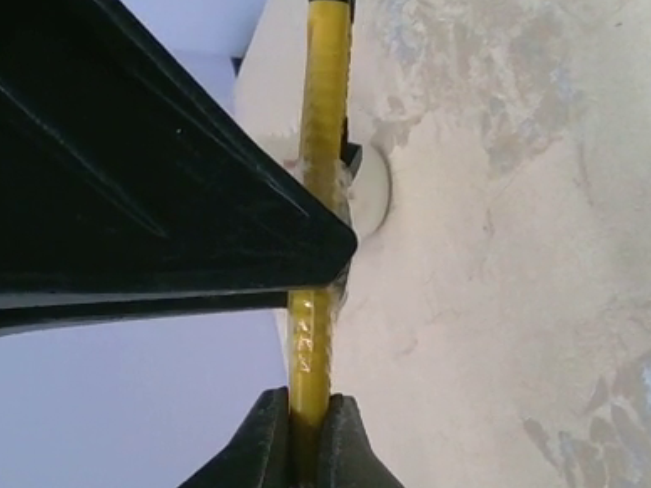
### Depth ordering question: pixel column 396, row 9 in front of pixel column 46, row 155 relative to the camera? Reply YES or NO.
NO.

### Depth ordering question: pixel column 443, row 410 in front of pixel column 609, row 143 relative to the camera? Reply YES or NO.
NO.

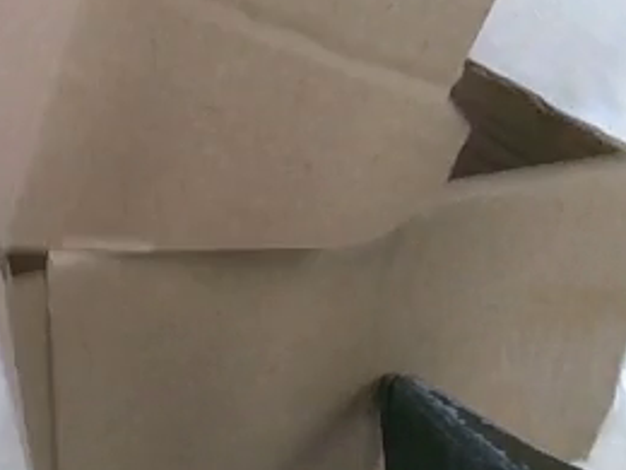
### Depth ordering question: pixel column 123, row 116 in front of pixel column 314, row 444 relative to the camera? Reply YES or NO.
YES.

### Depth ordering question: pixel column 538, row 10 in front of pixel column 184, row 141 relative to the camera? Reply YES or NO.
NO.

